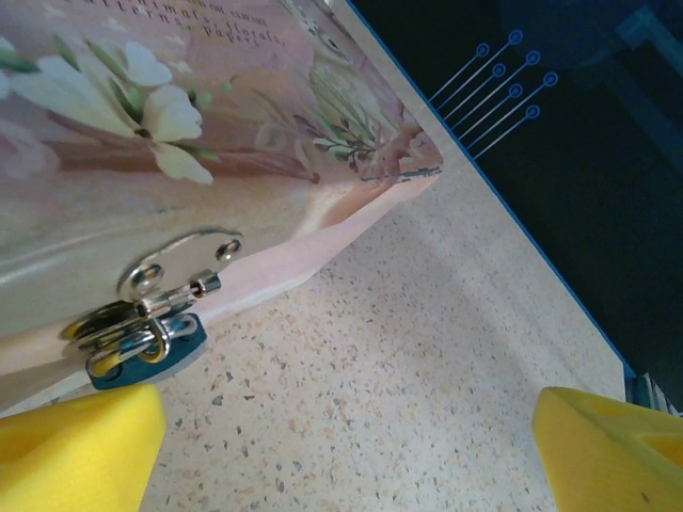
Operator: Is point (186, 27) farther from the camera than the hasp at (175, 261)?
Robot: yes
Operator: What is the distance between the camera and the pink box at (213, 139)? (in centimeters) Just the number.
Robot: 7.8
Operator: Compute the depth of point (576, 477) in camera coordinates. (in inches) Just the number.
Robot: 3.0
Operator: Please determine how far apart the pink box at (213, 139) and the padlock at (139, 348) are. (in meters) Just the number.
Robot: 0.043
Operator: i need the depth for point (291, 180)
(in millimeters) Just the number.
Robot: 86
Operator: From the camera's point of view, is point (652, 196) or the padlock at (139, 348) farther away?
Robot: point (652, 196)
